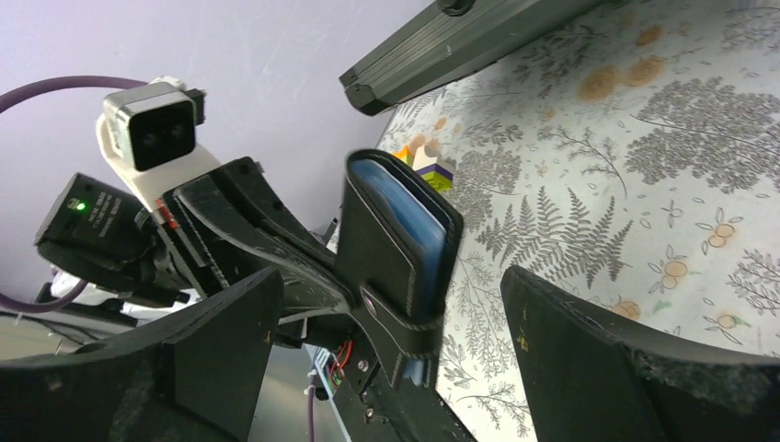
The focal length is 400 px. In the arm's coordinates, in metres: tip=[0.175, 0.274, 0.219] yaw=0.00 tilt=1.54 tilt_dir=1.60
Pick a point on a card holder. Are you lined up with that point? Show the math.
Card holder: pixel (402, 226)
Spot straight below the gripper: (413, 283)
Error right in the image ~ 0.007 m, ignoring height (the point only appears left of the landing spot because of the viewpoint)
Error up in the image ~ 0.019 m
Image right, in the arm's axes = (cos(yaw), sin(yaw)) = (cos(0.00), sin(0.00)) = (1.000, 0.000)
Image up, in the arm's axes = (-sin(yaw), cos(yaw)) = (0.000, 1.000)
Move = error right * image right + error up * image up = 0.007 * (1.000, 0.000) + 0.019 * (0.000, 1.000) = (0.007, 0.019) m
Target = tip + move = (0.175, 0.274) + (0.007, 0.019) = (0.182, 0.293) m
Length of the move = sqrt(0.007**2 + 0.019**2) = 0.02025 m
Lined up (within 0.02 m)? 0.02025 >= 0.02, so no
